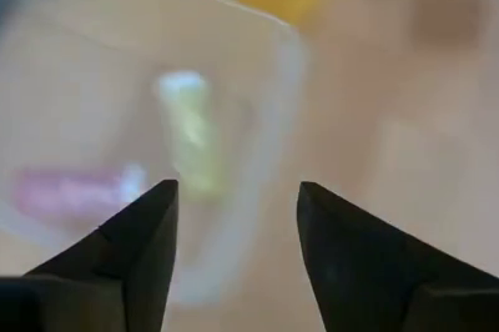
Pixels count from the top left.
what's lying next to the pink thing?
a yellow-green bottle-like thing

What distance is the yellow-green bottle at (190,134) from the robot's fingertips in cm? Tell me briefly.
About 12.4 cm.

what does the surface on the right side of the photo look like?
it's a blurry tan or light brown surface, a bit like wood.

tcp to the pink bottle at (70,192) along the approach axis, how far
(Unit: cm) Tell me briefly.
9.5 cm ahead.

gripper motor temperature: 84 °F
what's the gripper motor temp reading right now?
the gripper motor is reading 84 °F.

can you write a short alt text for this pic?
a blurry view past two dark gripper fingers of two small colourful items with whitish ends.

